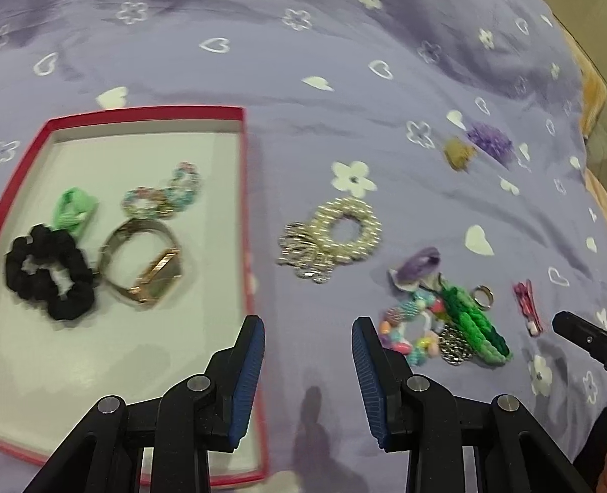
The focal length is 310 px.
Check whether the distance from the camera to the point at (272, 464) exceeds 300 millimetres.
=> nope
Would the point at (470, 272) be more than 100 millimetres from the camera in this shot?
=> yep
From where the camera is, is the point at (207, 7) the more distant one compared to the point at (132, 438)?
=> yep
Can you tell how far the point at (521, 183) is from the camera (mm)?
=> 373 millimetres
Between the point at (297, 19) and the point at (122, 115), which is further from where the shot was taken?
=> the point at (297, 19)
